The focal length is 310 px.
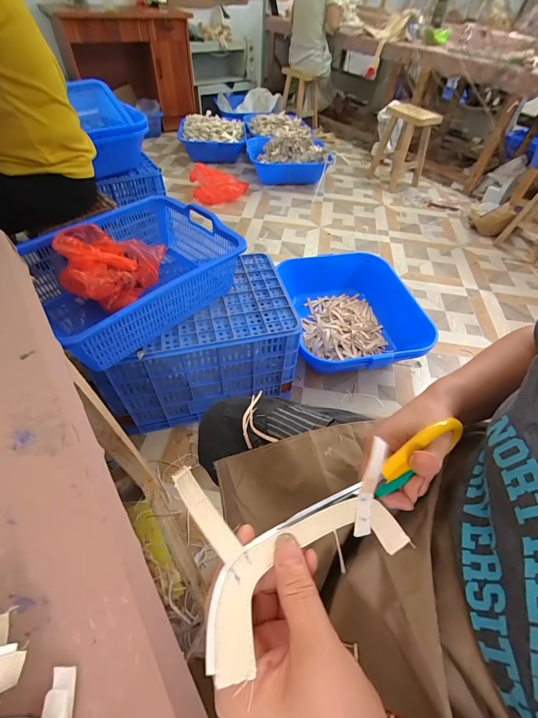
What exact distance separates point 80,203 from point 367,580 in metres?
1.062

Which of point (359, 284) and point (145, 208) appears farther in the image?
point (359, 284)

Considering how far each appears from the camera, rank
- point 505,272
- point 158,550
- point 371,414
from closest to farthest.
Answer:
1. point 158,550
2. point 371,414
3. point 505,272

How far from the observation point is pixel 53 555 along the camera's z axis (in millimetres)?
248

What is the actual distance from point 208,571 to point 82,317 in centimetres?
77.9

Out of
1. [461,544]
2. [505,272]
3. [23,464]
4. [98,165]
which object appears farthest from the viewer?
[505,272]

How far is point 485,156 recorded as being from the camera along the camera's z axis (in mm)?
2077

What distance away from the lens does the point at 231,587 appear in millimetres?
179

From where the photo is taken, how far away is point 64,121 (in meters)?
0.745

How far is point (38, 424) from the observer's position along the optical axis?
1.030 ft

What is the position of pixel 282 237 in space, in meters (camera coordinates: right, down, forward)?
(0.078, -0.719, 1.858)

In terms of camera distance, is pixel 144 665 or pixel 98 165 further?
pixel 98 165

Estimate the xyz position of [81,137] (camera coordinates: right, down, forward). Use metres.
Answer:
(-0.479, -0.564, 0.803)

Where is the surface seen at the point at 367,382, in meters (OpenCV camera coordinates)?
(0.386, 0.092, 1.229)

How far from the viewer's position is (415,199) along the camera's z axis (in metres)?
2.246

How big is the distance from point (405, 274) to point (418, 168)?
118.3 centimetres

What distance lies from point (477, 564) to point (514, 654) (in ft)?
0.179

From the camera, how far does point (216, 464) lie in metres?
0.491

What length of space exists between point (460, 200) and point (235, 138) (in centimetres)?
168.0

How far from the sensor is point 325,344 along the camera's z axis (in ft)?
4.013

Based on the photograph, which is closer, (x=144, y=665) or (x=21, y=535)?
(x=144, y=665)

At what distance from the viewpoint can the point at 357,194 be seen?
2242 millimetres

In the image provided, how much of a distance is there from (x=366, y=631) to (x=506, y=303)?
1.760m
